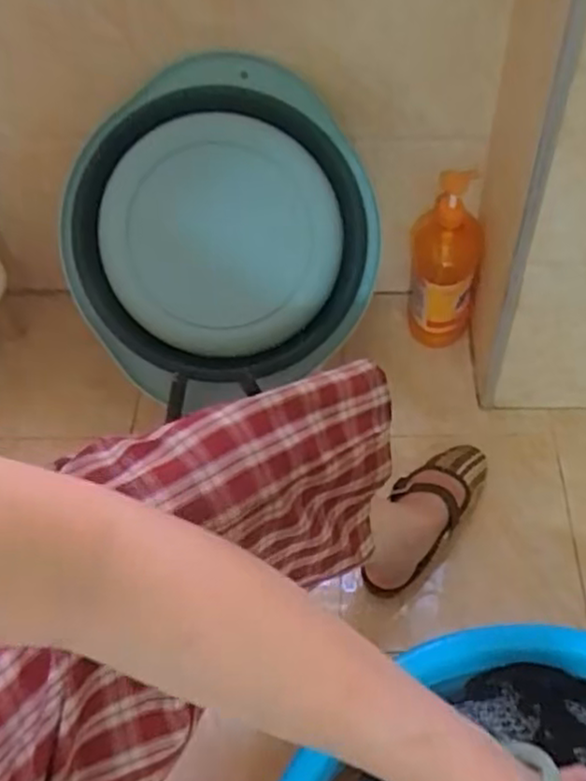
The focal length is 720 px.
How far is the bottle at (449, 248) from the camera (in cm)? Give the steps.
Edges: (448, 170), (443, 346)
Real size ≈ 25.3 cm
Apparent size = √((448 − 443)² + (346 − 170)²) = 176 px
Distance = focal length × real size ÷ apparent size = 720 × 25.3 ÷ 176 = 103.5 cm
